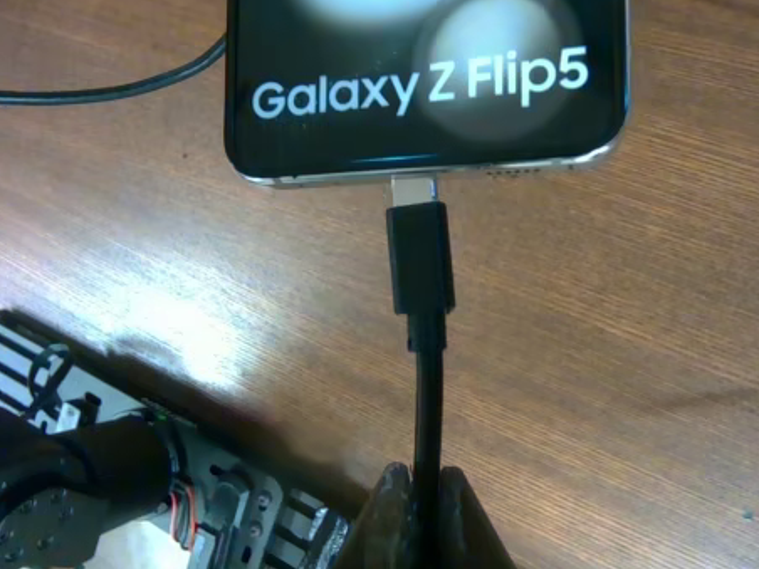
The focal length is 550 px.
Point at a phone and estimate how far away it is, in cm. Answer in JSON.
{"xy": [393, 83], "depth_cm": 8.3}
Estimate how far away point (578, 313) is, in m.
0.29
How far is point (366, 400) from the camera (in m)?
0.33
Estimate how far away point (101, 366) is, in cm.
39.0
